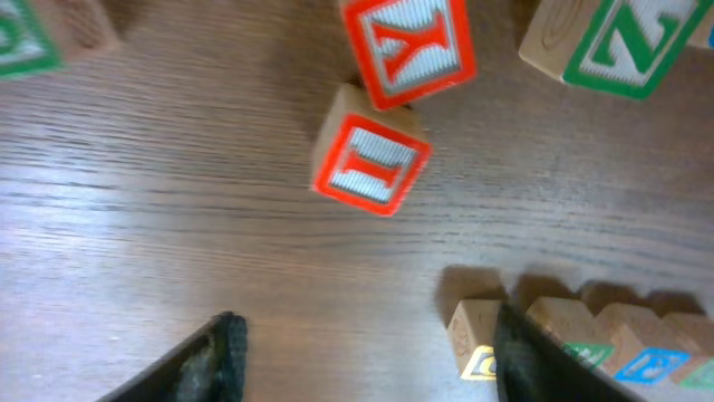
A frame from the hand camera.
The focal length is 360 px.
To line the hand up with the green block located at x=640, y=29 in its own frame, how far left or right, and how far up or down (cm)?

right 7.7 cm, up 7.1 cm

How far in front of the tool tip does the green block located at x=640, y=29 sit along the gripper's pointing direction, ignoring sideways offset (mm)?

36 mm

